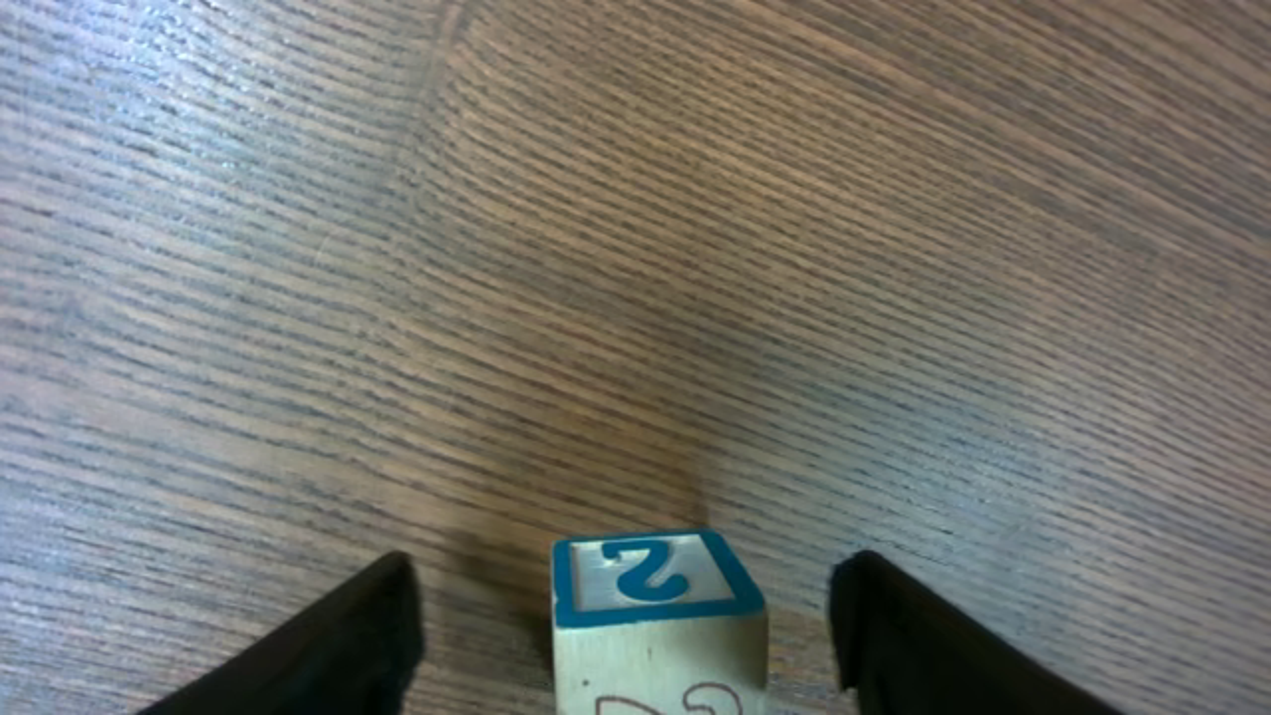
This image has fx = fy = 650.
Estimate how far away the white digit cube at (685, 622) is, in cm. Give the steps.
Physical span ~ 2.8 cm
Edge pixels: (555, 622), (765, 622)
Span in the image = 765 - 555 = 210 px
Depth = focal length * physical span / span in the image = 650 * 2.8 / 210 = 8.7 cm
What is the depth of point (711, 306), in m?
0.112
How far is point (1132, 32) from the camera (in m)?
0.120
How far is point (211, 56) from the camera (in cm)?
9.6
